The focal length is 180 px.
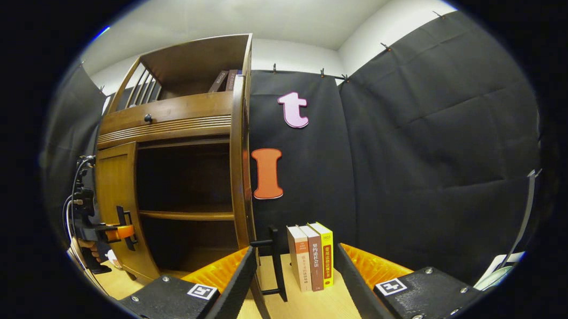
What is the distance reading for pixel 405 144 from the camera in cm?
73.5

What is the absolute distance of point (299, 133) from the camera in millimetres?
1122

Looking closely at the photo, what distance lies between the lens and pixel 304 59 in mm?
2114

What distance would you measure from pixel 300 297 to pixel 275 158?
0.847 meters

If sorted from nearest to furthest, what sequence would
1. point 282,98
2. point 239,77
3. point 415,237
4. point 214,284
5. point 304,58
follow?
1. point 214,284
2. point 239,77
3. point 415,237
4. point 282,98
5. point 304,58

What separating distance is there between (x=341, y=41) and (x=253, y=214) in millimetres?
3076

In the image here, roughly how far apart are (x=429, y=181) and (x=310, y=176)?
0.693 m

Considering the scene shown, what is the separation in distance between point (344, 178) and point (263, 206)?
0.563 meters

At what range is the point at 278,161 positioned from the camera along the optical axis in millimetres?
1052

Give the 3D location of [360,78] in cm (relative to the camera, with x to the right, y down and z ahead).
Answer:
(58.8, -73.4, 112.3)

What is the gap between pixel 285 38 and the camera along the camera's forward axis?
215.3 cm

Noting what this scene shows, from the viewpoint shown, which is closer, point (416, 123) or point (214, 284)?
point (214, 284)

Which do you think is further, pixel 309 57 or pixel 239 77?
pixel 309 57

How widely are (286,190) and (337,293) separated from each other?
71.3 cm

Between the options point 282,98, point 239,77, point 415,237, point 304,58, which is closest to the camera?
point 239,77

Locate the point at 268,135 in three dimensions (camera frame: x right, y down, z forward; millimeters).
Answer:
(-100, -173, 1083)

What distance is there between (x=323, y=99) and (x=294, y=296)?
4.555 ft

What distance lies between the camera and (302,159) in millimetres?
1079

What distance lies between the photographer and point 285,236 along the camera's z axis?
0.954 m

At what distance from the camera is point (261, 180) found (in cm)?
100.0

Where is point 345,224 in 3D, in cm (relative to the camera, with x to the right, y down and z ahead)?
(40.3, 48.4, 101.0)

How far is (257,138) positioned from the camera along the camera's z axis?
3.496 feet

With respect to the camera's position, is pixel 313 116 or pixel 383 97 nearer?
pixel 383 97
